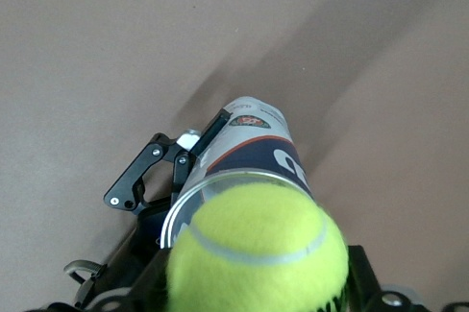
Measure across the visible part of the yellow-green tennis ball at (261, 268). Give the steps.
True span ~ 6.2 cm
Edges: (167, 268), (347, 268)
Apparent span = 347 - 167 = 180 px
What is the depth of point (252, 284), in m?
0.113
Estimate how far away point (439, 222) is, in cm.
44.5
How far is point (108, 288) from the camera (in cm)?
26.7
